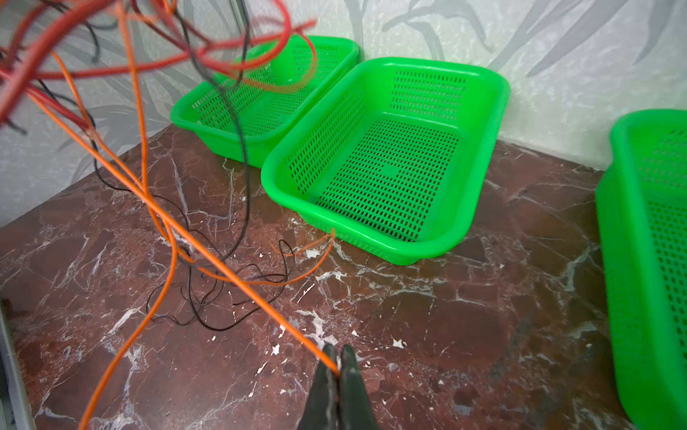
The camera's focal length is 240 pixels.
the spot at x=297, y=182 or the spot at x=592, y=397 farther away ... spot at x=297, y=182
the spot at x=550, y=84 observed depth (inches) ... 15.2
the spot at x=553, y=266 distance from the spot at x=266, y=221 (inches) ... 15.8
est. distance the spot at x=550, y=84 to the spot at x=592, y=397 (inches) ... 15.9
